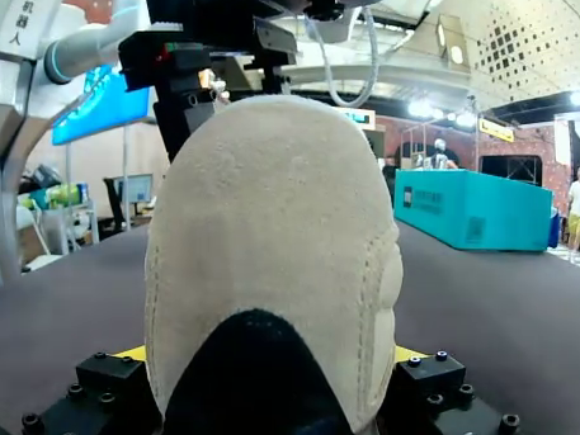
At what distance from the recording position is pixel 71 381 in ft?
0.30

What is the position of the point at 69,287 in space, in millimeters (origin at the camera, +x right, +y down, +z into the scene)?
(-235, 68, 206)

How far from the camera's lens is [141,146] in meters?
3.76

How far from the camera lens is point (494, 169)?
466.7 cm

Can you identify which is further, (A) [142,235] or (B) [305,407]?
(A) [142,235]

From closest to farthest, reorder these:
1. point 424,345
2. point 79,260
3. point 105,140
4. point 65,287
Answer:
point 424,345 < point 65,287 < point 79,260 < point 105,140

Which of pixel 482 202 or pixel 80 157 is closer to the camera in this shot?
pixel 482 202

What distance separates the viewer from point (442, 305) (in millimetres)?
213

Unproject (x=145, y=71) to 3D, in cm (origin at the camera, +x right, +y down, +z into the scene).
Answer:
(-4.9, -5.3, 7.4)

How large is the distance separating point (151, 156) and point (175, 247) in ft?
15.60

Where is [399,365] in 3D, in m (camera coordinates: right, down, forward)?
(0.037, 0.048, 0.073)

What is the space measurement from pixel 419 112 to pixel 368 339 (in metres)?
7.03

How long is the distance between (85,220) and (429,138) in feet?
21.40

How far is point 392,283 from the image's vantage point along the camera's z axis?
6.3cm

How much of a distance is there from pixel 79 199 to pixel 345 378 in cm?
226.3

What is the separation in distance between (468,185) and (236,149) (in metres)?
0.46

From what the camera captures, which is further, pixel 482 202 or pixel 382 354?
pixel 482 202

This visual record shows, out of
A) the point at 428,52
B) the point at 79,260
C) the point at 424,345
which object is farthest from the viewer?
the point at 428,52

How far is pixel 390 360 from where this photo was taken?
63mm

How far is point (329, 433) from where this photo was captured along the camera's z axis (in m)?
0.04

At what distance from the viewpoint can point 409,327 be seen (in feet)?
0.59

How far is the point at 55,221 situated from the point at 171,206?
215.2 cm

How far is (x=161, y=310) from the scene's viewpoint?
5.7 cm
